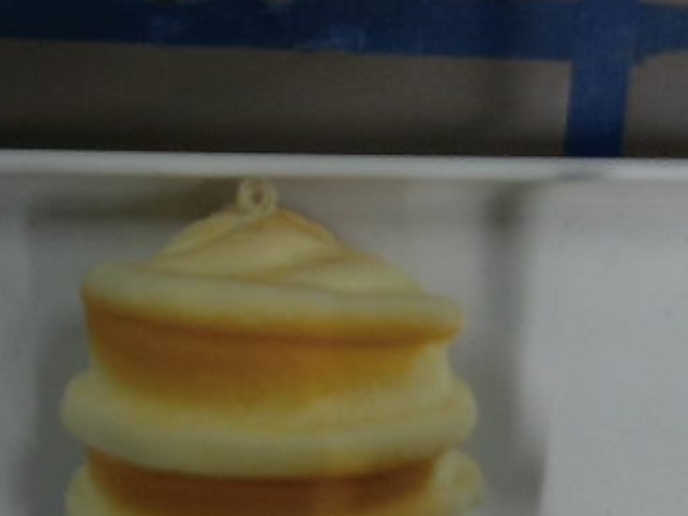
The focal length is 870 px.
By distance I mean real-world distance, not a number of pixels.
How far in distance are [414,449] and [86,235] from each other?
0.227 ft

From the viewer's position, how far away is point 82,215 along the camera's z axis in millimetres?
148

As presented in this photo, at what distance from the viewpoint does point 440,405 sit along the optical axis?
4.83 inches

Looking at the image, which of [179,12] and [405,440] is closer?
[405,440]

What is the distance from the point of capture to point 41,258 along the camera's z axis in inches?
5.91

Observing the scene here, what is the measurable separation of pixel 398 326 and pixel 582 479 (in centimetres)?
6.8

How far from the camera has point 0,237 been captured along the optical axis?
149 mm

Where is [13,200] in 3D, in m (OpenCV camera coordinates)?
(-0.056, -0.010, 0.147)

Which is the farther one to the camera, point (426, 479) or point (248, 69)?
point (248, 69)

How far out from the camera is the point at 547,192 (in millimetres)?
148

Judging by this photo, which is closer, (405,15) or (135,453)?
(135,453)

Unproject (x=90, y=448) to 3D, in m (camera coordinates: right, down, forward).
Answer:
(-0.037, 0.028, 0.125)

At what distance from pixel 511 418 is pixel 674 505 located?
0.120 ft

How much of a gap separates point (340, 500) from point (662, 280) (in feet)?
0.241

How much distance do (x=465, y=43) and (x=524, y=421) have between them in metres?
0.069

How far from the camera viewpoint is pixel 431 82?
146mm

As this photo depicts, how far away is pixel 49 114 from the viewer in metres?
0.145

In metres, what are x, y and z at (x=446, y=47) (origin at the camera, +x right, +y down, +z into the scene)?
(0.017, -0.035, 0.145)

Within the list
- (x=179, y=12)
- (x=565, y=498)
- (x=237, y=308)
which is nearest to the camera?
(x=237, y=308)

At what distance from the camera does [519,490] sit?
16.4 centimetres

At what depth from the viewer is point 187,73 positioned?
144 mm

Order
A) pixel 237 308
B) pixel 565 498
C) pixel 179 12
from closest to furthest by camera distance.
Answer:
pixel 237 308 < pixel 179 12 < pixel 565 498
